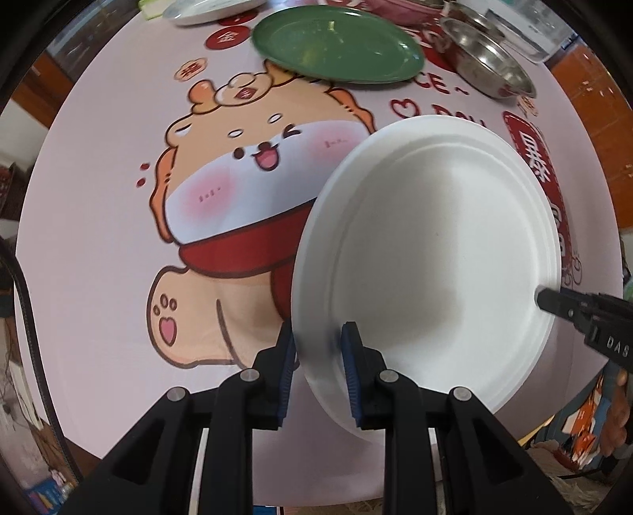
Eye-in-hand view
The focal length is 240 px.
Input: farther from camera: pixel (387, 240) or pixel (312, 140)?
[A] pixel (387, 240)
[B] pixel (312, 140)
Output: B
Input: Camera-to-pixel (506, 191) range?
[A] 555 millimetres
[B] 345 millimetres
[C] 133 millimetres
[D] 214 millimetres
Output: C
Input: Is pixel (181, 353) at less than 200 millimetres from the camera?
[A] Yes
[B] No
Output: A
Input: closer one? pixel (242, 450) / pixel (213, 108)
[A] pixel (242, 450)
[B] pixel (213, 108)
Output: A
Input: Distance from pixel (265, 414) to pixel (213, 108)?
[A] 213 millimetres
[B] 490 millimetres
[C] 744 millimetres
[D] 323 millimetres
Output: A
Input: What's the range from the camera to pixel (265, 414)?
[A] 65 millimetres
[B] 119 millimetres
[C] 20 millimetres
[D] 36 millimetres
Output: A
